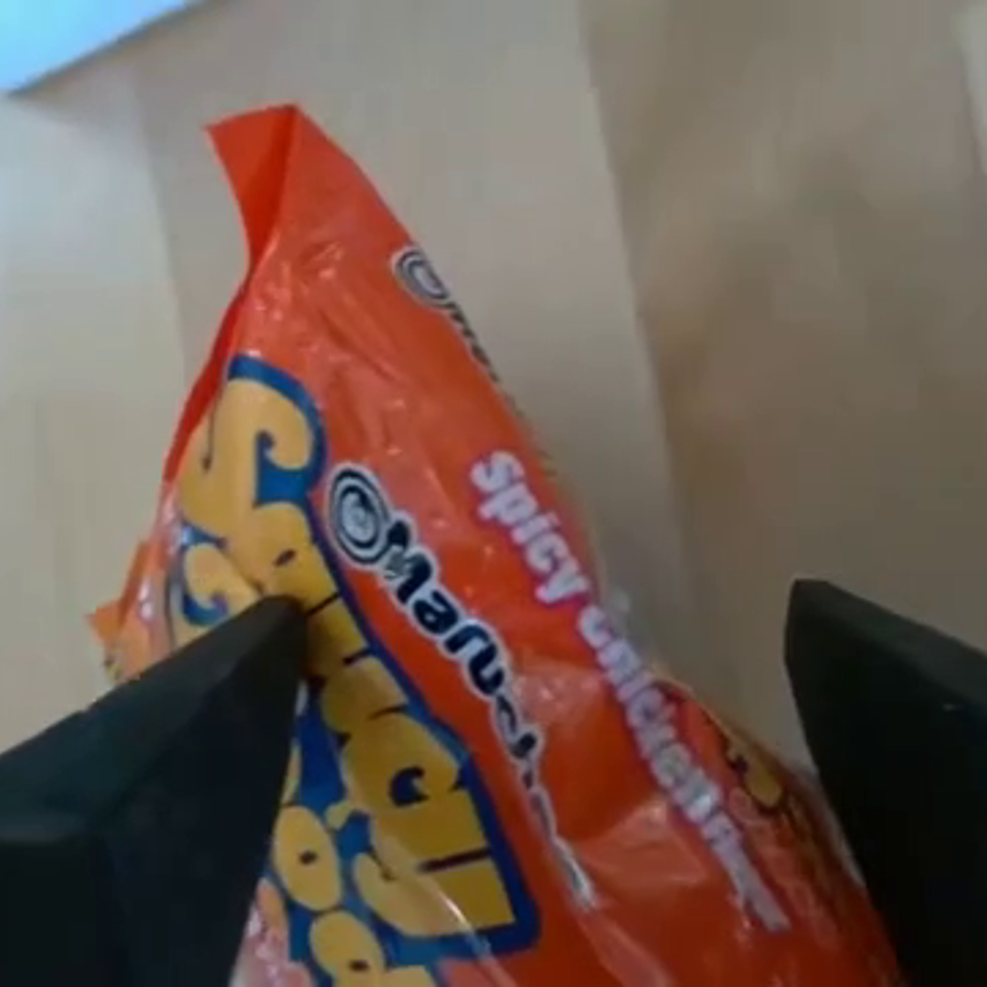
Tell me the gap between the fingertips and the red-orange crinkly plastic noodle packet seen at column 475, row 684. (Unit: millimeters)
18 mm.
